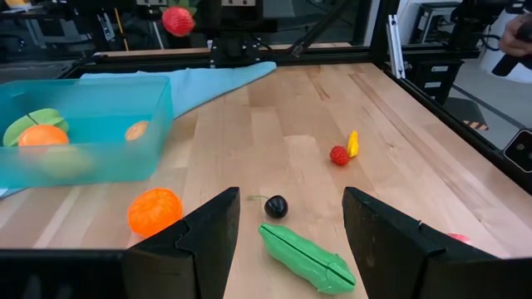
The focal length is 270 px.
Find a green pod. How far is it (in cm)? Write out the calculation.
Location: (318, 265)
Edge pixels: (295, 273), (316, 245)
Size in pixels = √((316 − 295)² + (273 − 245)²) = 35 px
True size ≈ 3.0 cm
Depth = focal length × true size ÷ size in pixels = 270 × 3.0 ÷ 35 = 23.1 cm
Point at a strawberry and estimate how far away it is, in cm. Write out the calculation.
Location: (338, 154)
Edge pixels: (332, 148), (347, 163)
Size in pixels = √((347 − 332)² + (163 − 148)²) = 21 px
True size ≈ 2.7 cm
Depth = focal length × true size ÷ size in pixels = 270 × 2.7 ÷ 21 = 34.7 cm
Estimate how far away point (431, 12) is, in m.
2.896
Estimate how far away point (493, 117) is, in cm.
204.5
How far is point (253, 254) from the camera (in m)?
0.259
